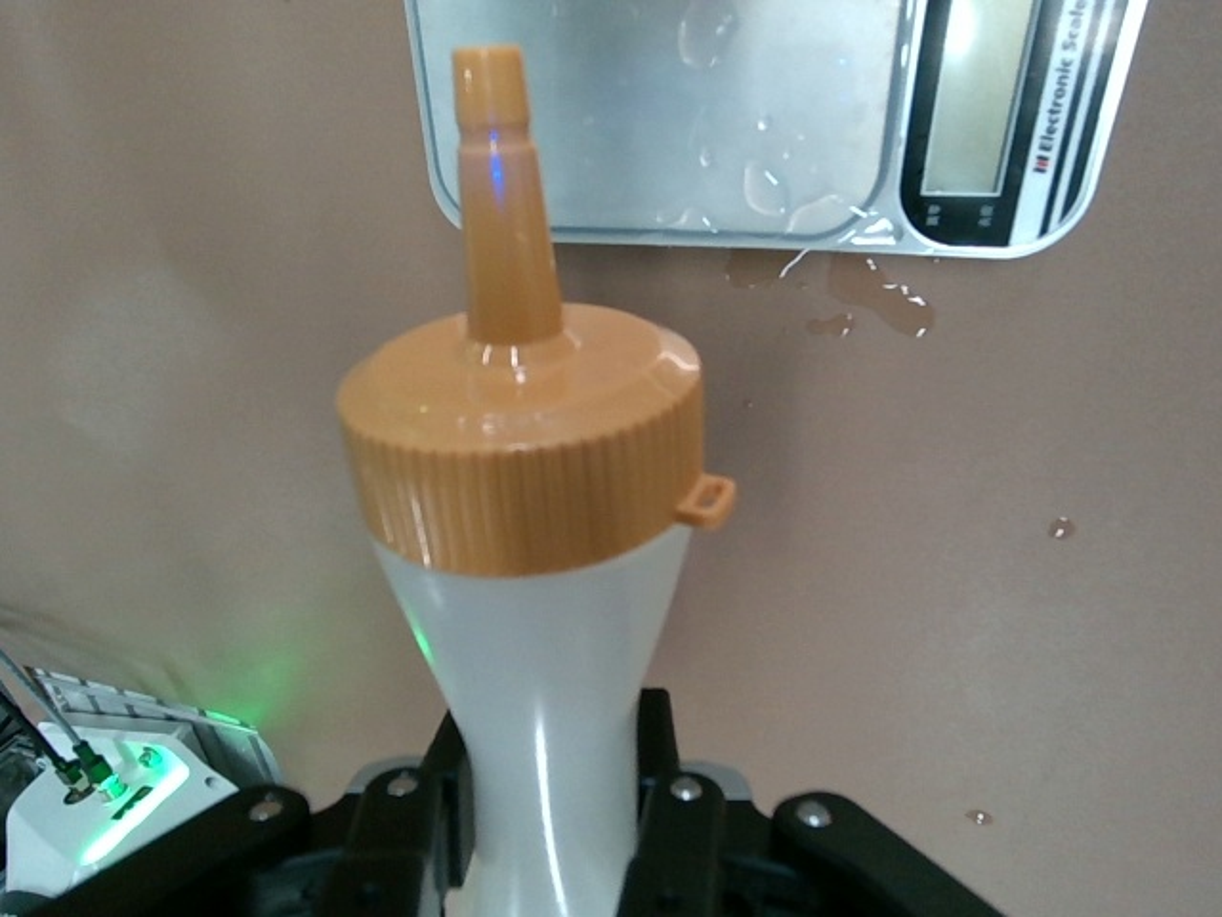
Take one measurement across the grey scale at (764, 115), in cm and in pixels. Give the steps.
Real size ≈ 20.2 cm
Edges: (422, 129), (1112, 129)
Apparent size = 1112 − 422 = 690 px
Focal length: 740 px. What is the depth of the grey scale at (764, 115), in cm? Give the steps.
Depth = focal length × real size ÷ apparent size = 740 × 20.2 ÷ 690 = 21.7 cm
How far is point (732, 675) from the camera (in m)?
0.36
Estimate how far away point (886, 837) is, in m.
0.10
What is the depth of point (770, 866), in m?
0.10
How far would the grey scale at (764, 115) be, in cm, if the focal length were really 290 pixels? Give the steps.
Depth = focal length × real size ÷ apparent size = 290 × 20.2 ÷ 690 = 8.5 cm
